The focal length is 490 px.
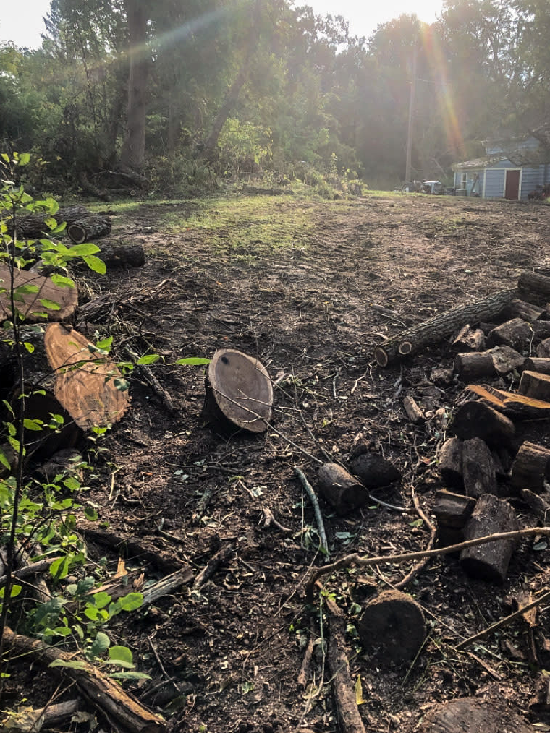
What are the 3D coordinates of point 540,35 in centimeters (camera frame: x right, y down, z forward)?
(1042, -1300, 1906)

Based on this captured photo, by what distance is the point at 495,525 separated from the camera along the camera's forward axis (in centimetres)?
216

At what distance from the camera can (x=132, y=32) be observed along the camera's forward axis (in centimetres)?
1388

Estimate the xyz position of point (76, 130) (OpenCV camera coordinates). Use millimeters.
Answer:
(-5434, -6469, 13512)

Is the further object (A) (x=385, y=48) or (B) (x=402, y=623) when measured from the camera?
(A) (x=385, y=48)

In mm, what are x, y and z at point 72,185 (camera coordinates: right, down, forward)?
(-5263, -4721, 12853)

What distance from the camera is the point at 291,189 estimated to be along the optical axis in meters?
14.5

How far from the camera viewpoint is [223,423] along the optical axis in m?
3.30

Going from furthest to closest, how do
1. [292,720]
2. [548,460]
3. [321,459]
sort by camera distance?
[321,459], [548,460], [292,720]

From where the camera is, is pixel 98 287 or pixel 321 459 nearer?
pixel 321 459

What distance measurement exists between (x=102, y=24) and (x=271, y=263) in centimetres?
1330

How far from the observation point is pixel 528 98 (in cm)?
2110

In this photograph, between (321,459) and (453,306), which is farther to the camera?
(453,306)

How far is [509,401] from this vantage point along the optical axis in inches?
112

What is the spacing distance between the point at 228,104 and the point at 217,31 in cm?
205

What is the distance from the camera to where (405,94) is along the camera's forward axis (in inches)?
1545

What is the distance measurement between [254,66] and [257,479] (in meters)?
18.5

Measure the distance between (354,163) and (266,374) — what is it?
32.6m

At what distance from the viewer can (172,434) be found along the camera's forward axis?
3347 mm

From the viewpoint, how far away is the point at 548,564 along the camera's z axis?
212 centimetres

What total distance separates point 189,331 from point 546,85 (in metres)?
23.1

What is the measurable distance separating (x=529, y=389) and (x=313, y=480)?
1437mm

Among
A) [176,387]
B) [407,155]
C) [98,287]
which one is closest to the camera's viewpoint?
[176,387]
